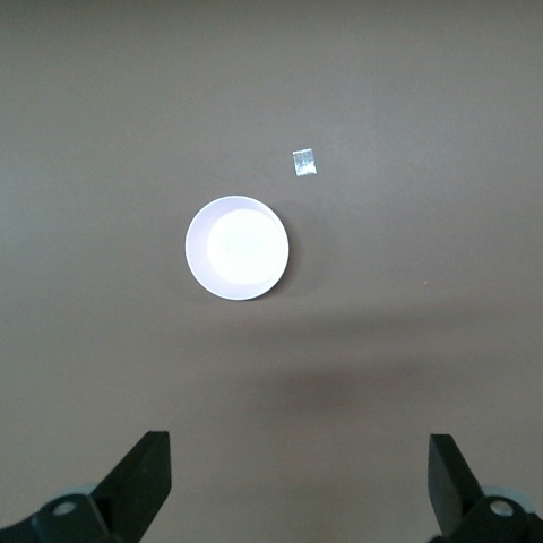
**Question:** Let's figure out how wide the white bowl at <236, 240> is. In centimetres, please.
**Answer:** 11.9

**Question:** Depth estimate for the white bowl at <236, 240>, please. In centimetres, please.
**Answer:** 53.6

